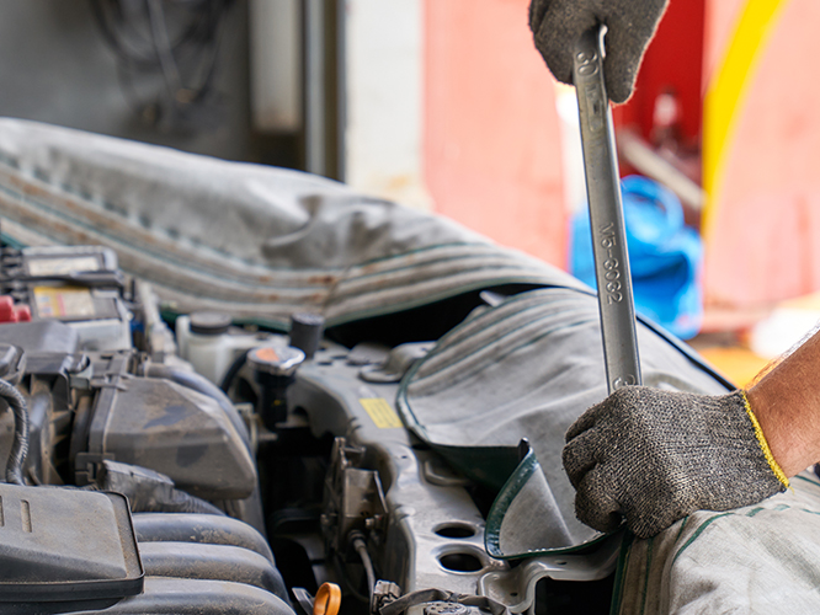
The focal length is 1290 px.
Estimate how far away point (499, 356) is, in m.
1.035
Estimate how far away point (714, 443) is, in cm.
72.7
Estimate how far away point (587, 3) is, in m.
0.960
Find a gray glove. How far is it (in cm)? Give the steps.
Pixel: (665, 459)
Edges: (564, 465), (767, 450)
Apparent size = √((767 − 564)² + (465 − 450)²) = 204 px
True size ≈ 11.5 cm
Distance = focal length × true size ÷ apparent size = 1290 × 11.5 ÷ 204 = 72.7 cm
